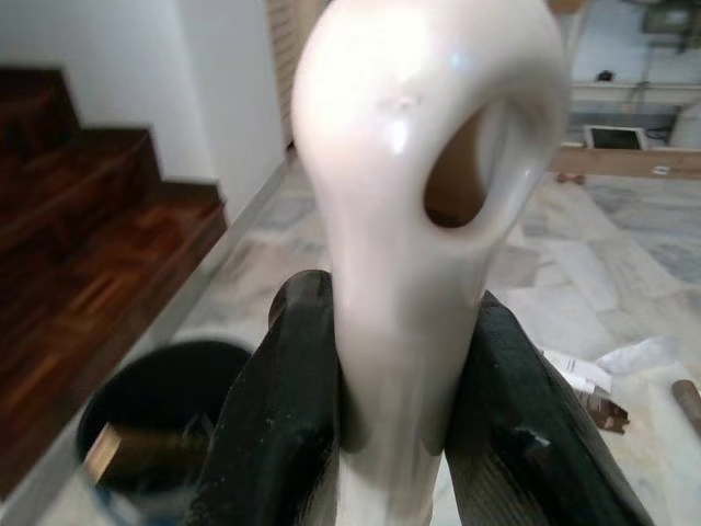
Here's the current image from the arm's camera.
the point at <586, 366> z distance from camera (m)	0.981
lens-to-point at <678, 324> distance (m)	1.103
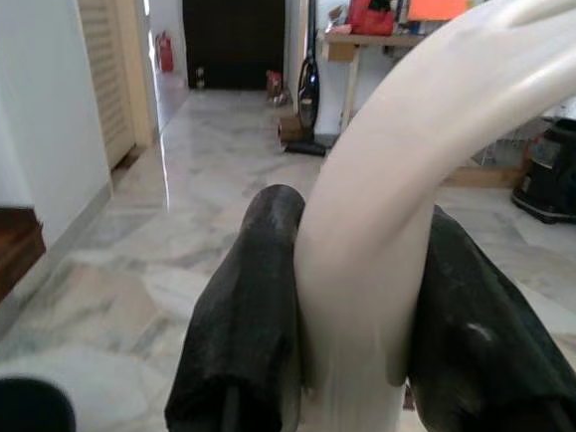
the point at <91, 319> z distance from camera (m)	1.113
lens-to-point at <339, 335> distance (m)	0.064
